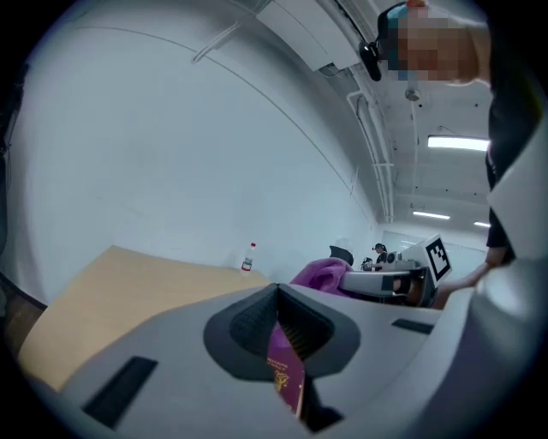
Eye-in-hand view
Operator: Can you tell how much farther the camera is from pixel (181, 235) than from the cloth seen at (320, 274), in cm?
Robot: 53.9cm
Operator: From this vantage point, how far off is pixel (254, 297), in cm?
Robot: 8.7cm
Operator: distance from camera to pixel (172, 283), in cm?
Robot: 45.1cm
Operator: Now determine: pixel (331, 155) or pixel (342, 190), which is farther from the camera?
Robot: pixel (342, 190)
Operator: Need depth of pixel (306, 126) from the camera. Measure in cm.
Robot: 119.8cm
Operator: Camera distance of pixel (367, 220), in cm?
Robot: 296.0cm
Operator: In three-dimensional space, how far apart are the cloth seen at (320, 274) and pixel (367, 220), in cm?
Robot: 371.4cm
